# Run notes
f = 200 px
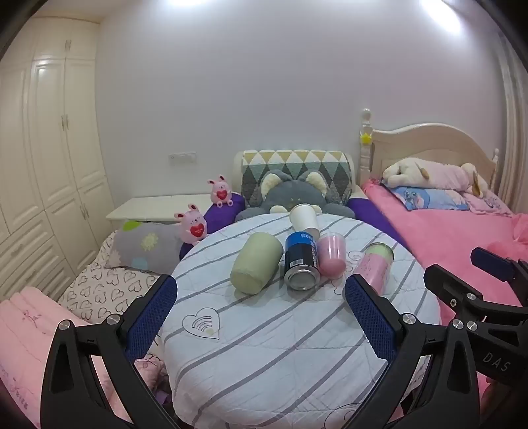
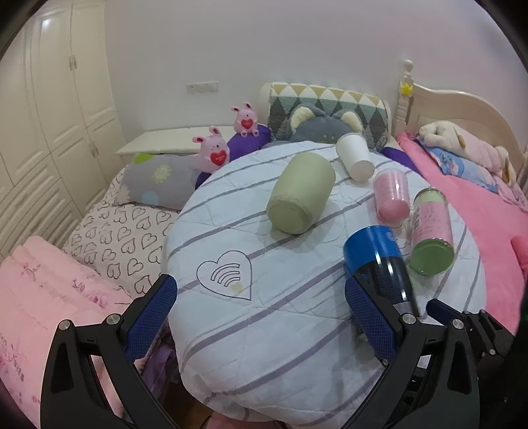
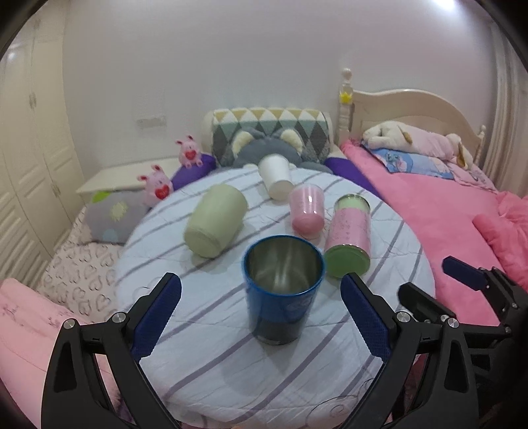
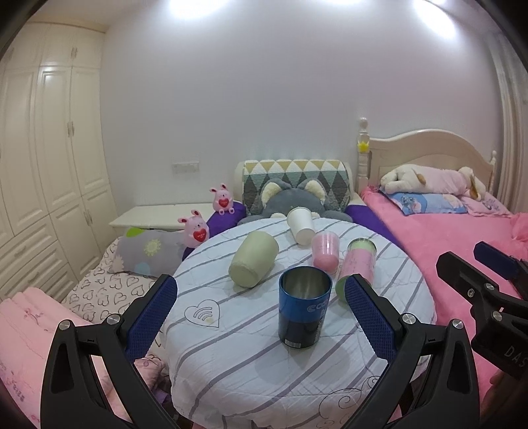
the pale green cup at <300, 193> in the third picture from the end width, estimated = 2.7 inches
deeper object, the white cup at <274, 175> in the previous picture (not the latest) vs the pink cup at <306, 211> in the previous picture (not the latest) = the white cup
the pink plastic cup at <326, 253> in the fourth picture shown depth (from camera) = 14.8 inches
